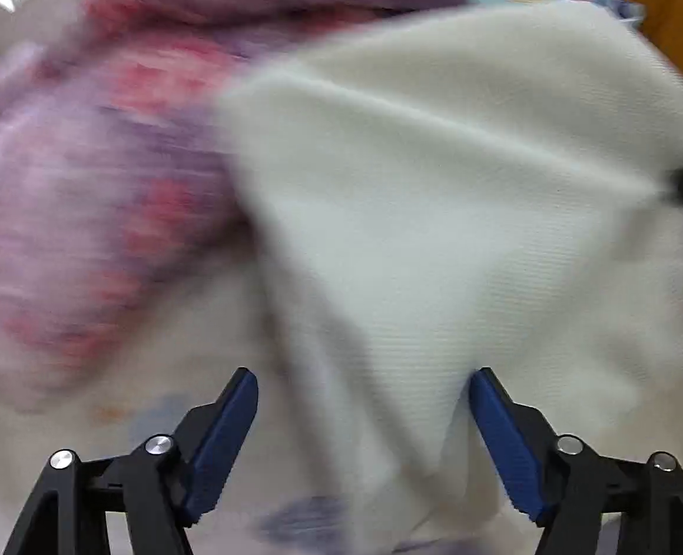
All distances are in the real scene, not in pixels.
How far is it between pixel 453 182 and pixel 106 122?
308 mm

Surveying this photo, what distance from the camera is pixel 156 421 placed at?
0.287m

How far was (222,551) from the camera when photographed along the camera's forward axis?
22.7 centimetres

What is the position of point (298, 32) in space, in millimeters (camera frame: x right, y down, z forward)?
(-45, -233, 285)

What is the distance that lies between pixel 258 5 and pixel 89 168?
8.18 inches

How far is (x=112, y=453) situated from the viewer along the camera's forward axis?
10.74 inches

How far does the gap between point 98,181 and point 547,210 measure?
32.8 cm

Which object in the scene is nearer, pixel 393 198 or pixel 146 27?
pixel 393 198

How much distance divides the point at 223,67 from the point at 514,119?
260mm

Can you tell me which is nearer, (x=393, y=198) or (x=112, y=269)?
(x=393, y=198)

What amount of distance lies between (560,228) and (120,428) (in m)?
0.388

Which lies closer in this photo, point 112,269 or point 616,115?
point 616,115

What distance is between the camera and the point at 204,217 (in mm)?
283

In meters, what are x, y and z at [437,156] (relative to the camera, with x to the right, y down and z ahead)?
(0.041, -0.053, 0.147)

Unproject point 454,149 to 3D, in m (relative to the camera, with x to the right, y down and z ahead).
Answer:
(0.049, -0.057, 0.146)

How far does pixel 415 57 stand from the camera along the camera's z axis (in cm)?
14.8

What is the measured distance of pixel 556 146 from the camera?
0.147 metres

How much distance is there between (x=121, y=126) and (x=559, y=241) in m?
0.339

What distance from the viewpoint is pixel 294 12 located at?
0.271 m

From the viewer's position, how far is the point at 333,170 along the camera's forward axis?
154mm

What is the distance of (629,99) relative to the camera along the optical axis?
0.437ft
